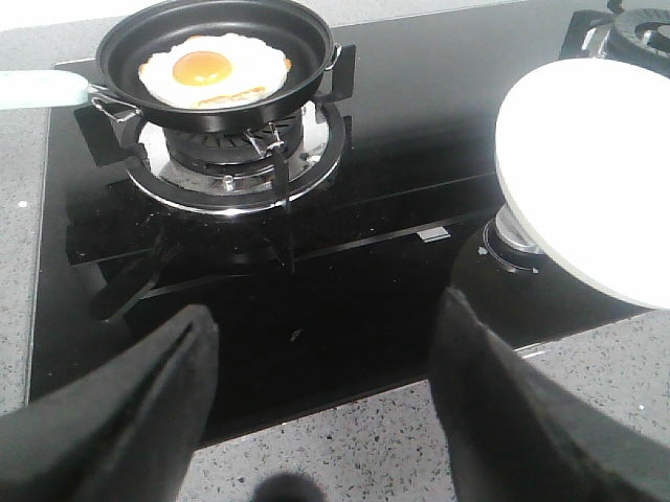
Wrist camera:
Prompt: Depth of the surface at (x=20, y=80) from the viewer?
Response: 28.4 cm

Prompt: Work out how far the surface at (x=117, y=263) is from the surface at (x=20, y=80).
Response: 12.2 cm

Prompt: How far is the surface at (x=498, y=234) away from the surface at (x=84, y=109)?
Response: 29.1 cm

Prompt: In the actual world, the surface at (x=211, y=254) is how far from the surface at (x=246, y=478)?
Response: 14.5 cm

Prompt: Depth estimate for the surface at (x=211, y=254), please.
Response: 34.5 cm

Prompt: Please tell me the depth of the surface at (x=607, y=393) as seen from the camera.
Response: 28.5 cm

Prompt: How much more distant from the viewpoint is the surface at (x=117, y=263) than the surface at (x=246, y=478)?
Response: 8.6 cm

Prompt: camera to the surface at (x=84, y=109) distance pls
Response: 34.8 cm

